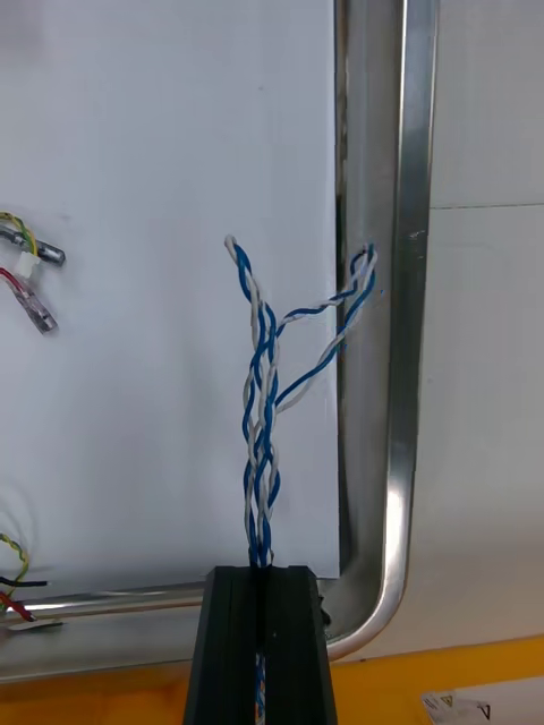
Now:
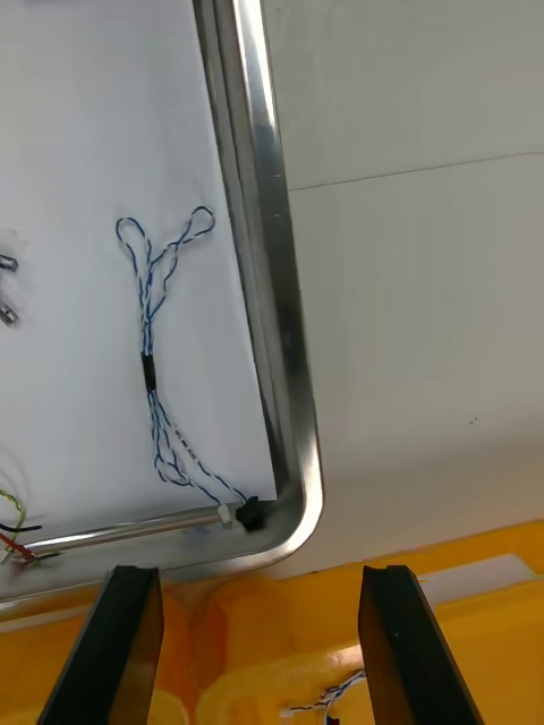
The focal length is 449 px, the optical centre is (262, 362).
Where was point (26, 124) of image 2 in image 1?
[102, 83]
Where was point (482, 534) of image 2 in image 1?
out of view
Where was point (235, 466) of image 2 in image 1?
[291, 530]
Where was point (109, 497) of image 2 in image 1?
[134, 554]
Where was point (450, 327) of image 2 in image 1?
out of view
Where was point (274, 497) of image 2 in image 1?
[337, 575]
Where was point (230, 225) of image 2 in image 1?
[334, 243]
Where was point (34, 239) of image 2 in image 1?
[90, 230]
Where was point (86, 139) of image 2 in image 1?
[175, 113]
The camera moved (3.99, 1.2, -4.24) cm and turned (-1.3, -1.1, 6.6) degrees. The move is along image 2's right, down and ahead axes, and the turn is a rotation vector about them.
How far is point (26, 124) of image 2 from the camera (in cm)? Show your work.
Match in image 1: (102, 83)
Lens distortion: small
Without the rotation = (102, 83) rotated by (1.3, 1.1, -6.6) degrees = (78, 91)
Parallax in x = 78 - 26 = 52 px
Pixels from centre = 78 - 262 = -184 px
Depth = (focal length × move right - pixels from centre × move ahead) / parallax = (449 × 3.99 - (-184) × (-4.24)) / 52 = (1791.51 - 780.16) / 52 = 1011.35 / 52 = 19.4 cm
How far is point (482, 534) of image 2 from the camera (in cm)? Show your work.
Match in image 1: out of view, so can't triangulate
Depth ≈ 27.9 cm
